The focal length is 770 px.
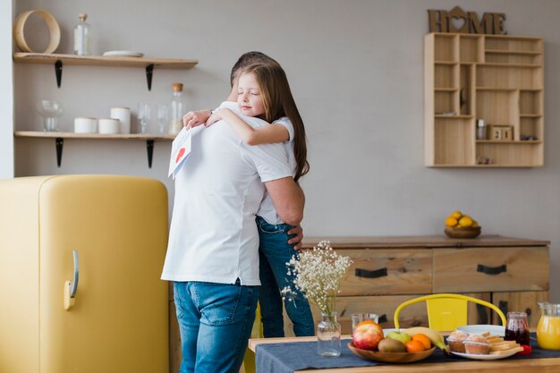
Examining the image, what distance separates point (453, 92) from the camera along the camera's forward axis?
470 cm

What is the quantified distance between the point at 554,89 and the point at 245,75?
316cm

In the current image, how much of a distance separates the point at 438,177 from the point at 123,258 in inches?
86.5

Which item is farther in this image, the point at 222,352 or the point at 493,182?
the point at 493,182

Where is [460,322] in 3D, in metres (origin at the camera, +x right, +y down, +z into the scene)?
(0.68, 0.51, 2.92)

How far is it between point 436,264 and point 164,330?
1.53 meters

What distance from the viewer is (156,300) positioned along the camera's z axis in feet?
11.6

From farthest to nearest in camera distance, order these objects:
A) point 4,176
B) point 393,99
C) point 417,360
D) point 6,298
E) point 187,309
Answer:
point 393,99 → point 4,176 → point 6,298 → point 187,309 → point 417,360

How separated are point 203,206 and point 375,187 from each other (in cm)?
251

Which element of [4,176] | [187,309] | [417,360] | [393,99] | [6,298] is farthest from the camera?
[393,99]

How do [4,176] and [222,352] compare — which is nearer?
[222,352]

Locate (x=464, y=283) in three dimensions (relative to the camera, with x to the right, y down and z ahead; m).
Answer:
(1.01, 0.53, 4.23)

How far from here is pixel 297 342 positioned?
7.09 feet

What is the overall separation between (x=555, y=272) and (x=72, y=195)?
10.4 feet

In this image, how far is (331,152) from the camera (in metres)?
4.59

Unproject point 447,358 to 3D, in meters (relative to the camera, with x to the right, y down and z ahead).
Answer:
(0.43, 0.44, 1.99)

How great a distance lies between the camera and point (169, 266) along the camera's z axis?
232 cm

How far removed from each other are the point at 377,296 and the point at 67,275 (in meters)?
1.69

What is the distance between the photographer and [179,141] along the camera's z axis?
2.40 m

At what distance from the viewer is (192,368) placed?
2344 millimetres

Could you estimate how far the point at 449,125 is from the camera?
15.6 ft

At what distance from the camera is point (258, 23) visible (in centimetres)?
446

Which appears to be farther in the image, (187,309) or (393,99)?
(393,99)
